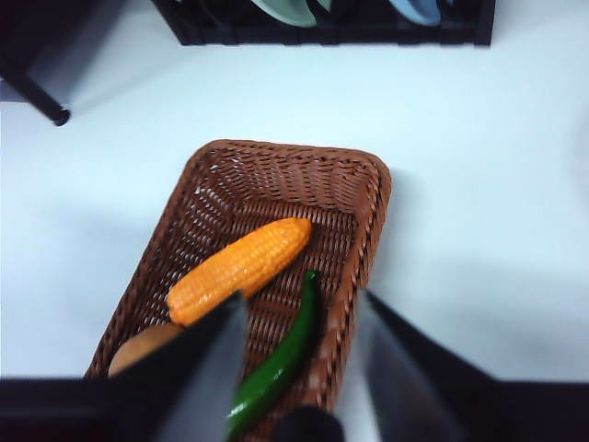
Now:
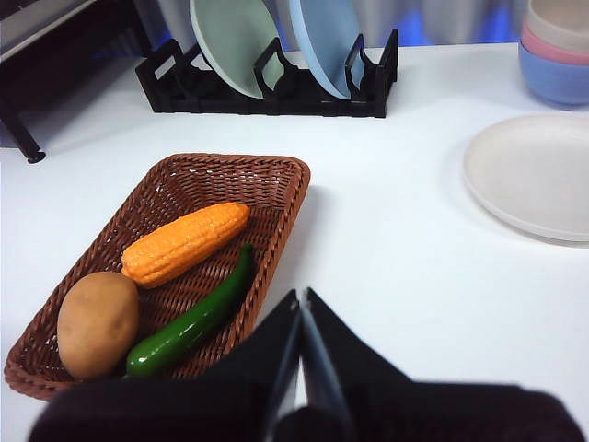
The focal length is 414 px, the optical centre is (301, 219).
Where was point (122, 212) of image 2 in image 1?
[160, 232]
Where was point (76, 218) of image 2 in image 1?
[115, 208]
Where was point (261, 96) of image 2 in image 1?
[314, 21]
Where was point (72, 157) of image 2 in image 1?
[98, 117]
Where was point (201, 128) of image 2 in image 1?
[240, 69]
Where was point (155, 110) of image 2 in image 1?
[181, 43]
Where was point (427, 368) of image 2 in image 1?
out of view
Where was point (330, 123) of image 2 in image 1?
[411, 56]
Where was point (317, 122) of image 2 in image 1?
[393, 53]
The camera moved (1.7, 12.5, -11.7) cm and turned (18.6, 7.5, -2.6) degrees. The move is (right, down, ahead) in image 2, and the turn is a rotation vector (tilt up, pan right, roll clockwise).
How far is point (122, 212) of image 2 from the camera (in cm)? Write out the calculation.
In image 1: (160, 232)
Lens distortion: small
With the camera's turn undone = (160, 232) rotated by (-18.6, -7.5, 2.6) degrees = (80, 369)
Parallax in y = 369 - 212 = 157 px
Pixels from centre = 369 - 219 = 150 px
Depth = (focal length * move down - pixels from centre * move ahead) / parallax = (414 * 12.5 - 150 * (-11.7)) / 157 = (5175 - (-1755)) / 157 = 6930 / 157 = 44.1 cm
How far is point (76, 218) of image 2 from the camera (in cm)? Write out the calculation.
In image 1: (115, 208)
Lens distortion: small
With the camera's turn undone = (115, 208) rotated by (-18.6, -7.5, 2.6) degrees = (32, 340)
Parallax in y = 340 - 218 = 122 px
Pixels from centre = 340 - 219 = 121 px
Depth = (focal length * move down - pixels from centre * move ahead) / parallax = (414 * 12.5 - 121 * (-11.7)) / 122 = (5175 - (-1415.7)) / 122 = 6590.7 / 122 = 54.0 cm
